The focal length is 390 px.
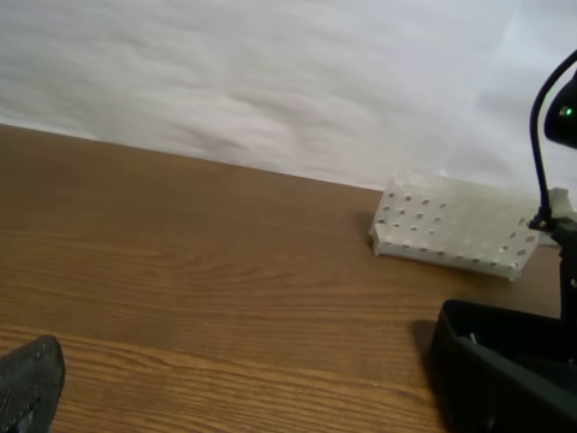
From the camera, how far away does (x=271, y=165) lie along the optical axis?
0.64 m

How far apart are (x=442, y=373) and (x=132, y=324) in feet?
0.86

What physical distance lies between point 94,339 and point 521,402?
0.30 m

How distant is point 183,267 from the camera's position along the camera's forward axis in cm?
38.9

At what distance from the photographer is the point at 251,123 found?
0.61 metres

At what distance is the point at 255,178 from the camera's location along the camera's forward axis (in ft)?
2.00

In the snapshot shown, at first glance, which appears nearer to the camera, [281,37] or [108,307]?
[108,307]

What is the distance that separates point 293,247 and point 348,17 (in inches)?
12.76

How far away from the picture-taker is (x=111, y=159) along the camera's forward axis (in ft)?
1.86

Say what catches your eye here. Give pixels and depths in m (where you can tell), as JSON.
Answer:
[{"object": "tray", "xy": [505, 360]}, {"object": "rack", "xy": [451, 223], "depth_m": 0.482}]

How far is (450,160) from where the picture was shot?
0.65 metres

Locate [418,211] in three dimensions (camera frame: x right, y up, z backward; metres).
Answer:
(0.152, 0.006, -0.475)

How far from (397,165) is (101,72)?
481mm

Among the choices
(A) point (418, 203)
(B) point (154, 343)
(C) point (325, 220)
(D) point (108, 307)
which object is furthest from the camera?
(C) point (325, 220)

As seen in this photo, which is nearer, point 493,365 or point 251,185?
point 493,365

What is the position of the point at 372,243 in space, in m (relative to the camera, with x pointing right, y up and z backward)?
(0.106, -0.035, -0.511)

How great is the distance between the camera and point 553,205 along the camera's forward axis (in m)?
0.39

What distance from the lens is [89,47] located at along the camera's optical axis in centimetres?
54.0
